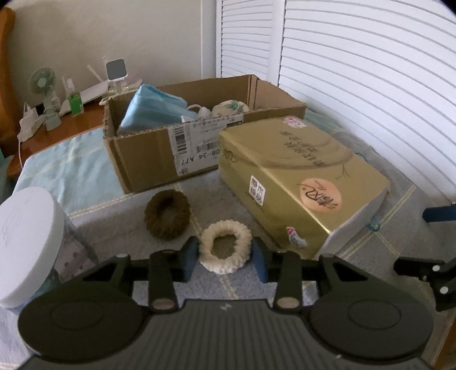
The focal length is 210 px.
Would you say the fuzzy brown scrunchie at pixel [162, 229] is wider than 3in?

nope

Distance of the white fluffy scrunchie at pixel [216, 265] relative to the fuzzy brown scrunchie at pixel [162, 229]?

2.1in

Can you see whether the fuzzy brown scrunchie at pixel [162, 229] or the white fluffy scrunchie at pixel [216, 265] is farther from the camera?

the fuzzy brown scrunchie

